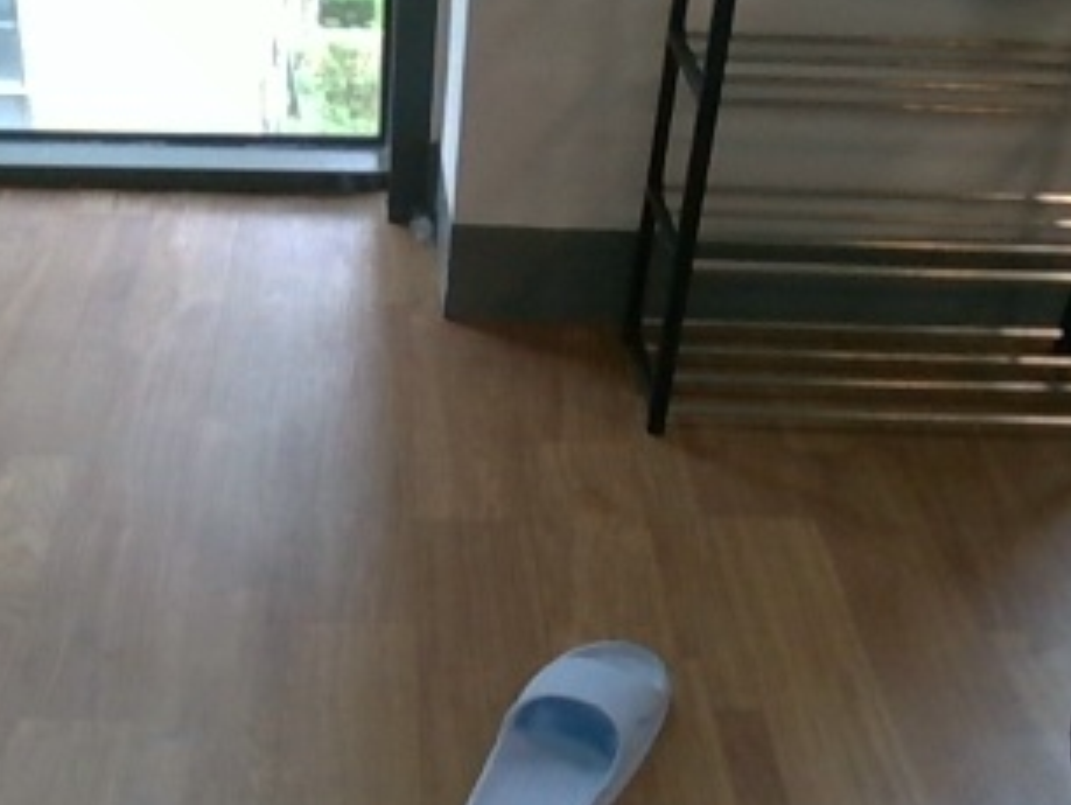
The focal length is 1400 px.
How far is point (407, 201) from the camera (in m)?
1.66
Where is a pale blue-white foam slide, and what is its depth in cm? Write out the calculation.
Pixel: (586, 719)
Edge pixels: (504, 724), (615, 796)
Size in the image = sqrt((615 - 504)^2 + (796 - 724)^2) = 132 px
Physical size ≈ 8.1 cm
Distance from the camera = focal length * physical size / size in the image = 1400 * 8.1 / 132 = 85.9 cm
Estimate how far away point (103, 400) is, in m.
1.29
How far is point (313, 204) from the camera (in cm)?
165.8
